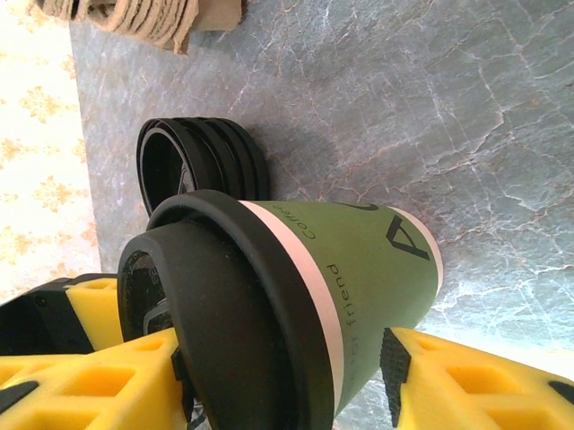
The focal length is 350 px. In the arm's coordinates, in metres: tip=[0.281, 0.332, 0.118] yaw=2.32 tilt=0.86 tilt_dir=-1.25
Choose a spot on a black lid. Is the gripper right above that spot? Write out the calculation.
Black lid: at (247, 326)
Going straight down, the gripper lands at: (417, 282)
Error right in the image ~ 0.005 m (measured in the arm's xy plane; from this camera angle, the point appears left of the landing spot)
Error up in the image ~ 0.013 m (measured in the arm's xy plane; from this camera angle, the point appears below the landing spot)
Image right, in the arm's axes = (cos(yaw), sin(yaw)) = (cos(2.32), sin(2.32)) = (-0.681, 0.732)
Image up, in the arm's axes = (-sin(yaw), cos(yaw)) = (-0.732, -0.681)
Move = error right * image right + error up * image up = 0.005 * (-0.681, 0.732) + 0.013 * (-0.732, -0.681) = (-0.013, -0.005) m
Goal = tip + move = (0.281, 0.332) + (-0.013, -0.005) = (0.268, 0.327) m
Distance to move = sqrt((-0.013)**2 + (-0.005)**2) = 0.014 m
Lined up (within 0.02 m)? 0.014 < 0.02, so yes
